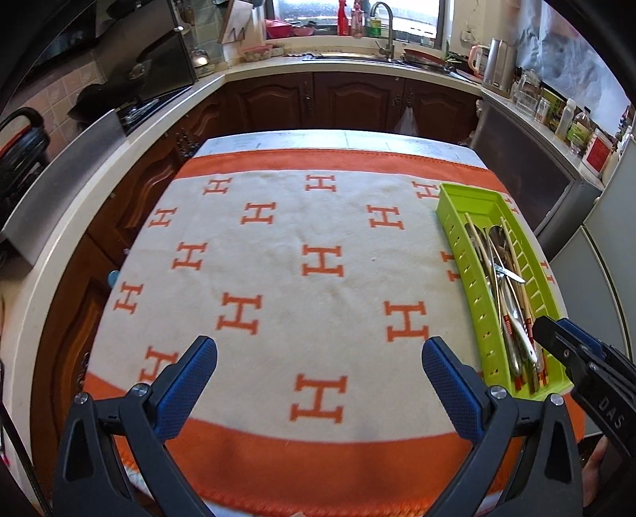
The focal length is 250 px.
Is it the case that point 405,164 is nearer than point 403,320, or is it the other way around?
point 403,320

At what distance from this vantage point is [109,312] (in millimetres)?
245

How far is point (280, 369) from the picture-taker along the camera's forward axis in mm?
215

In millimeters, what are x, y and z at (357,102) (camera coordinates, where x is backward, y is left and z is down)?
(-817, -166, -682)

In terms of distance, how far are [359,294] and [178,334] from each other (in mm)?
205

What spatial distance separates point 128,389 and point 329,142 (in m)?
0.536

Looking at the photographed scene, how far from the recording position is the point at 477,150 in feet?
2.660

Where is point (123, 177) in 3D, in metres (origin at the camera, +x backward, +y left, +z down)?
(-0.347, 0.385, -0.184)

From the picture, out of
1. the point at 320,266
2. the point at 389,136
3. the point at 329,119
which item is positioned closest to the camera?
the point at 320,266

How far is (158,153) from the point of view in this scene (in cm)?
45.2

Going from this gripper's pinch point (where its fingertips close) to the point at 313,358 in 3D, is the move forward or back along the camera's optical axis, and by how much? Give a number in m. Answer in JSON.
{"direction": "forward", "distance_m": 0.089}

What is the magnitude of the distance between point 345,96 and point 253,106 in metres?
0.377

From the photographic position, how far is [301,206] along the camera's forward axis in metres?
0.336

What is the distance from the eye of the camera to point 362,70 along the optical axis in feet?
2.280

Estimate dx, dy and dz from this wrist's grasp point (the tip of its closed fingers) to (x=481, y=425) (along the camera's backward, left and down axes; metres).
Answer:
(0.078, -0.053, 0.015)

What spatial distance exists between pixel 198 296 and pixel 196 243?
86 millimetres

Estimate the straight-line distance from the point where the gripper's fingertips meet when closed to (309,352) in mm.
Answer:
103

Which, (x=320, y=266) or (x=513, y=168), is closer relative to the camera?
(x=320, y=266)

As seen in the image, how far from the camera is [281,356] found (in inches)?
8.73

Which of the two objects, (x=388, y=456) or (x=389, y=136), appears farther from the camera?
(x=389, y=136)

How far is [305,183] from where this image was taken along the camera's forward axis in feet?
1.202

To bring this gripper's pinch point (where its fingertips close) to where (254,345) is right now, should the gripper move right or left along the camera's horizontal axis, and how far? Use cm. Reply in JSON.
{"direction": "left", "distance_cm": 6.1}

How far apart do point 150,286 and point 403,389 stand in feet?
1.052

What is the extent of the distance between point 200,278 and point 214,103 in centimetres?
78.3

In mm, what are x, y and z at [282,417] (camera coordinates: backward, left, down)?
(-188, 30, 132)

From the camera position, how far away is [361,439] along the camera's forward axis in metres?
0.174

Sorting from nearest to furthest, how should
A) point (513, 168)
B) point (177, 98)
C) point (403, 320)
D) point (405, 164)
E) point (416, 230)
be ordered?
point (403, 320)
point (416, 230)
point (405, 164)
point (177, 98)
point (513, 168)
